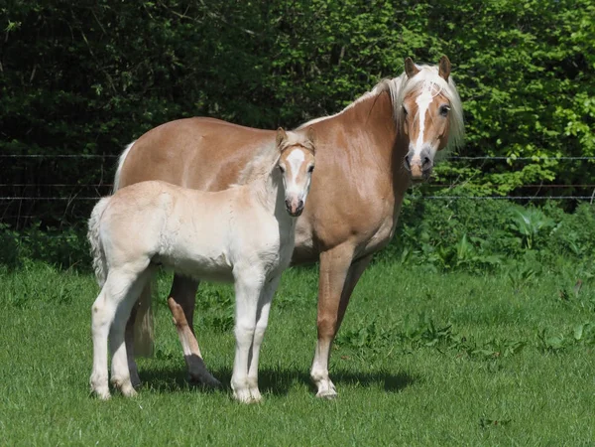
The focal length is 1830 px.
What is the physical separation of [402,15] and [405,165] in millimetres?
19129

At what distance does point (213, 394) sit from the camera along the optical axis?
40.5 feet

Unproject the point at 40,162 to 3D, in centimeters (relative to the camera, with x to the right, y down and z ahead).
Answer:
(-369, -87, 2631)

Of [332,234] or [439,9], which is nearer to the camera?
[332,234]

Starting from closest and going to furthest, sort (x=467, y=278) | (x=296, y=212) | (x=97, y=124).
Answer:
(x=296, y=212)
(x=467, y=278)
(x=97, y=124)

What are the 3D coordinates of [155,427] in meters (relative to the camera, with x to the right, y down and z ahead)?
(-0.81, 1.15, 10.38)

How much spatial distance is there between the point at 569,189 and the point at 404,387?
1871 cm

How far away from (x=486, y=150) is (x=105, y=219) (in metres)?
19.9

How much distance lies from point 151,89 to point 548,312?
10.9m

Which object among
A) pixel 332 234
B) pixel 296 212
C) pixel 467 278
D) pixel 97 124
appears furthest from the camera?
pixel 97 124

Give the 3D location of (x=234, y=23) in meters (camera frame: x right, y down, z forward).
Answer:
(-0.92, -2.92, 26.77)

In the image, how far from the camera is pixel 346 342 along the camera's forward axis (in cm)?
1595

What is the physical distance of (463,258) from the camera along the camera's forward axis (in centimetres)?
2373

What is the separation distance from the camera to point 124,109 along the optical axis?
26.3m

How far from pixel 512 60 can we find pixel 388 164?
16.8 meters

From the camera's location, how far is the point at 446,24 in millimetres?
30516

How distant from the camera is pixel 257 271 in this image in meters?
11.6

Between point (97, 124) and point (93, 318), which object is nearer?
point (93, 318)

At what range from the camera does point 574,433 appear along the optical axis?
10562 mm

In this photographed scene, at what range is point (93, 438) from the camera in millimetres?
9812

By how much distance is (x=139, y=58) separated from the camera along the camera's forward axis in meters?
27.3

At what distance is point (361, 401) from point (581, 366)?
106 inches

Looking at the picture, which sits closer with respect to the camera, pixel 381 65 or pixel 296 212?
pixel 296 212
